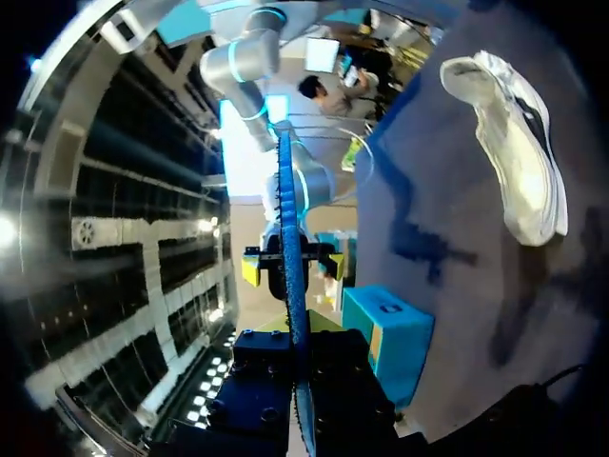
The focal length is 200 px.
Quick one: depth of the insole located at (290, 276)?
Roughly 0.3 ft.

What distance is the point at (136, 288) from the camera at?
Around 10.1 ft.

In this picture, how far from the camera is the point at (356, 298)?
Looks like 1.9 ft.

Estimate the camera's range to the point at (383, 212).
Roughly 2.3 ft.

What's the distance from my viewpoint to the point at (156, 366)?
The depth is 10.1 ft.

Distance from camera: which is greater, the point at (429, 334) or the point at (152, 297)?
The point at (152, 297) is further.

